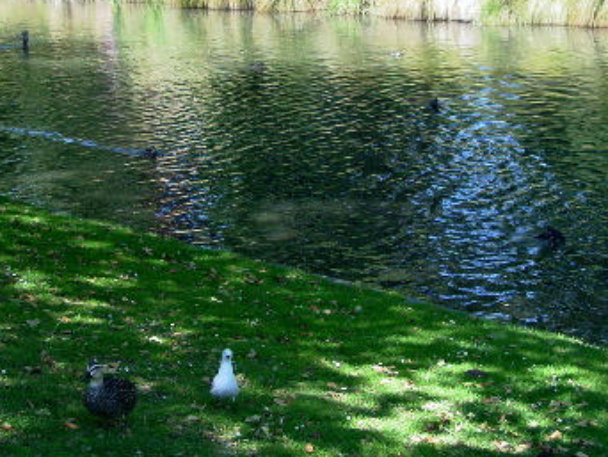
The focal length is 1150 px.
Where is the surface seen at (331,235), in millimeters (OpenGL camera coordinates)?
(362, -91, -15217)

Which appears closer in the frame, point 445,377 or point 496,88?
point 445,377

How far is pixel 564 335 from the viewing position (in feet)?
38.9

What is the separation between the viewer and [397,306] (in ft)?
37.8

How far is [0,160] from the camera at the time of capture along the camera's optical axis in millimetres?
19162

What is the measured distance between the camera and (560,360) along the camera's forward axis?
9.90 metres

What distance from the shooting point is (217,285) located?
1186 centimetres

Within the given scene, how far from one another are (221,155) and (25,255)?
25.8 ft

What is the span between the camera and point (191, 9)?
39639 millimetres

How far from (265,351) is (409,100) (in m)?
14.9

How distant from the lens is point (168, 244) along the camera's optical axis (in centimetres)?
1360

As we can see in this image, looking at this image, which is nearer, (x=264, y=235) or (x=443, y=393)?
(x=443, y=393)

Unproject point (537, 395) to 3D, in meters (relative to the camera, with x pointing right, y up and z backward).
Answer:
(1.79, -1.28, -8.95)

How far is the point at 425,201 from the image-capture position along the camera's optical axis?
16.8 metres

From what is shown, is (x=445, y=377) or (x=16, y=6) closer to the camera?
(x=445, y=377)

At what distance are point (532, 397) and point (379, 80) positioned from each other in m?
17.5

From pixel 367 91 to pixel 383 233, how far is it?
989cm

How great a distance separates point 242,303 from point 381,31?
2378 centimetres

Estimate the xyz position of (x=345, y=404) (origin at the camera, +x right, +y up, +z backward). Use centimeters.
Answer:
(30, -125, -828)

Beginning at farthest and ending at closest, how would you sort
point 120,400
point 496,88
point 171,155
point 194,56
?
1. point 194,56
2. point 496,88
3. point 171,155
4. point 120,400

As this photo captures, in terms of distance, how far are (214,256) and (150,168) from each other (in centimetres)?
575

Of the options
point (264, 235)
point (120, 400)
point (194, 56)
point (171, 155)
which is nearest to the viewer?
point (120, 400)

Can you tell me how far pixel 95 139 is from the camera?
20656 mm
